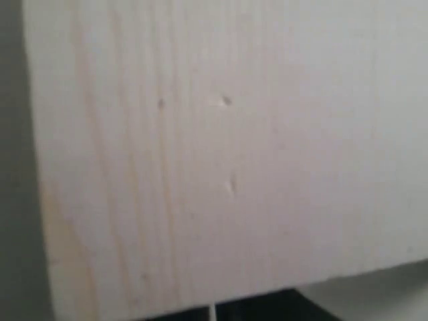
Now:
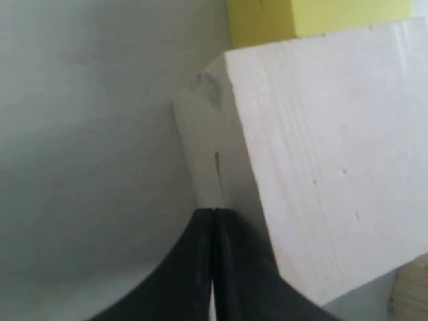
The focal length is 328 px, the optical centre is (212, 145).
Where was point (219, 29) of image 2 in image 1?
out of view
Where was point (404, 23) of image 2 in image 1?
out of view
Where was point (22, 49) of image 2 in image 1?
out of view
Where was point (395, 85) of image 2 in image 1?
out of view
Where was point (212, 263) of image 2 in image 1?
on the gripper
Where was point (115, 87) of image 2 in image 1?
out of view
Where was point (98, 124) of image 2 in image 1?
out of view
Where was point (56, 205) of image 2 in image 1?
out of view
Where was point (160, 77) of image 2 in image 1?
out of view
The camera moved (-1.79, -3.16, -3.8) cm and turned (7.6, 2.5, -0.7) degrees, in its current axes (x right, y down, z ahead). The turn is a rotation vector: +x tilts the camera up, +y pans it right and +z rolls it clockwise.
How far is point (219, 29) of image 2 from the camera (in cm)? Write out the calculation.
Match in image 1: out of view, so can't triangulate
Depth by eye ≈ 17.9 cm
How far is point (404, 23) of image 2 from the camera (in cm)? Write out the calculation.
Match in image 1: out of view, so can't triangulate
Depth by eye ≈ 11.5 cm
